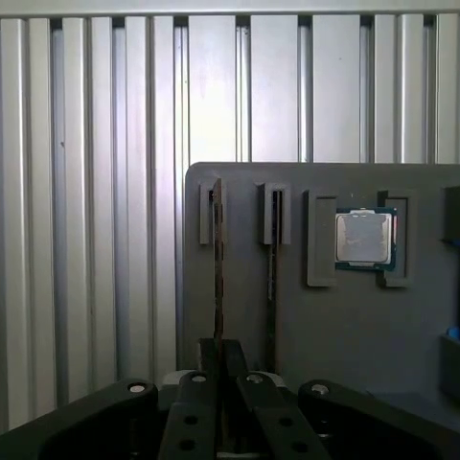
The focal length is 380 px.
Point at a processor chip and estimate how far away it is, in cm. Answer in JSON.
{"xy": [364, 230], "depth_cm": 22.3}
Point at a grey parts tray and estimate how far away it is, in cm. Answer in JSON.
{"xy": [359, 330], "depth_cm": 23.4}
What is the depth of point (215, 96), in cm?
23.8
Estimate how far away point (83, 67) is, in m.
0.24
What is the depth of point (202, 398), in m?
0.10
